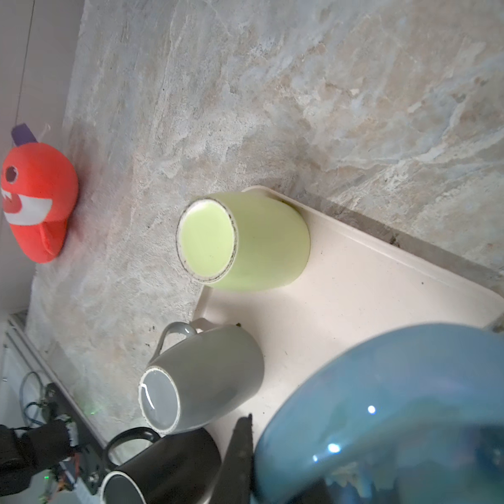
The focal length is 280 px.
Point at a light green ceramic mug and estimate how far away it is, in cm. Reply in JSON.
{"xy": [241, 235], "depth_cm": 18.9}
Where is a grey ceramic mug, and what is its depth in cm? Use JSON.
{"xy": [202, 376], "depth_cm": 24.0}
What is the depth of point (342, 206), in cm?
26.0
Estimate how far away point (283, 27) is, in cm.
28.7
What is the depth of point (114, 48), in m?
0.427
